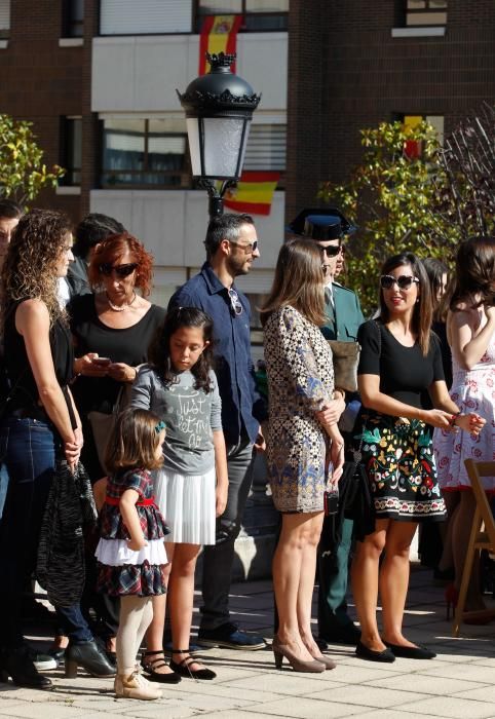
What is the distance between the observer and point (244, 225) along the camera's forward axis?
493 inches

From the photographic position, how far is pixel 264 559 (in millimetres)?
16386

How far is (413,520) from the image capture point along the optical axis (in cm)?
1251

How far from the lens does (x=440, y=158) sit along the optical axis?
41.0 meters

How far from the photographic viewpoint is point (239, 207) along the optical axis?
55.2 meters

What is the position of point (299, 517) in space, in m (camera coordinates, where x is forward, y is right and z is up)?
(11.92, 0.25, -0.77)

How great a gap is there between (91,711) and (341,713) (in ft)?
3.51

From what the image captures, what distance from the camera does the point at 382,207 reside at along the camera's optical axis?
5044cm

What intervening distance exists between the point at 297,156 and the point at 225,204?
7.66 feet

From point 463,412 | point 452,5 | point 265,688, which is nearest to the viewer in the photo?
point 265,688

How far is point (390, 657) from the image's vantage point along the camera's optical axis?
12.4 m

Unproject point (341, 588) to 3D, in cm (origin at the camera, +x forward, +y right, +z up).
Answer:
(1311, 50, -123)

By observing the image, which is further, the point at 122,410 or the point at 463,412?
the point at 463,412

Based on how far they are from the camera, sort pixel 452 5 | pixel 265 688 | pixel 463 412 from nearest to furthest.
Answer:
1. pixel 265 688
2. pixel 463 412
3. pixel 452 5

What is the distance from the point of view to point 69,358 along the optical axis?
11.1m

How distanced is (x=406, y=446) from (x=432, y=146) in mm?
30789

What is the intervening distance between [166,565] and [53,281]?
4.69 ft

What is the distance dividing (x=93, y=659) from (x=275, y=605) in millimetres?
1205

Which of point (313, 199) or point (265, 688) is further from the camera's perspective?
point (313, 199)

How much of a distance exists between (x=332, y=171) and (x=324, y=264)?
139ft

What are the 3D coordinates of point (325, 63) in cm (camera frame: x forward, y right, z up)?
(5575, 177, 676)

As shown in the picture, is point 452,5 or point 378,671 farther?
point 452,5

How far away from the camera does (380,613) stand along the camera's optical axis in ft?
47.5
